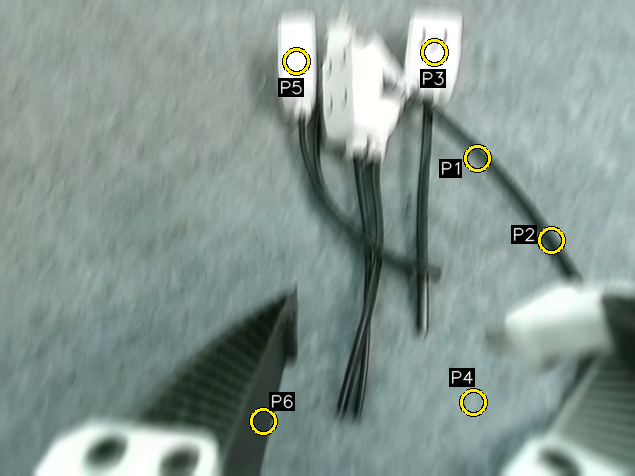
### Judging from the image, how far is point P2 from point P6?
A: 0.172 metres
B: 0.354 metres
A

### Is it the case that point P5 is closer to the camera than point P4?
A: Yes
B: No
B

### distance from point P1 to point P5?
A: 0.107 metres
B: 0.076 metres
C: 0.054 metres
A

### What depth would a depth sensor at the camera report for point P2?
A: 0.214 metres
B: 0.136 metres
A

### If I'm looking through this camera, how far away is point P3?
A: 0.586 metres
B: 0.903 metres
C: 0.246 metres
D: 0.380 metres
C

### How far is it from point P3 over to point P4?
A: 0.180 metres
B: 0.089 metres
A

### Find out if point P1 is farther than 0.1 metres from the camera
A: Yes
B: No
A

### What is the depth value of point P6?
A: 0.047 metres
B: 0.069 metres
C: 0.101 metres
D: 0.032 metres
C

